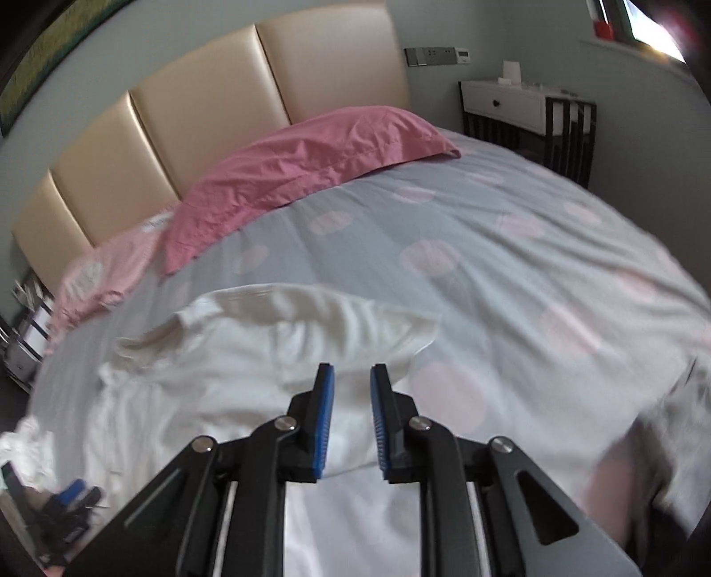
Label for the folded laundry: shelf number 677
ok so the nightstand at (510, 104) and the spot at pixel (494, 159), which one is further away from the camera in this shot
The nightstand at (510, 104).
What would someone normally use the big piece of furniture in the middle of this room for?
Sleeping
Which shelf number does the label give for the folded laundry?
677
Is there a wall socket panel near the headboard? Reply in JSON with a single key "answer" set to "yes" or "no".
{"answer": "yes"}
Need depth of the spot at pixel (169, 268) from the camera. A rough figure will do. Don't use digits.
Fifty-three centimetres.
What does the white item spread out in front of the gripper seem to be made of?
Fabric
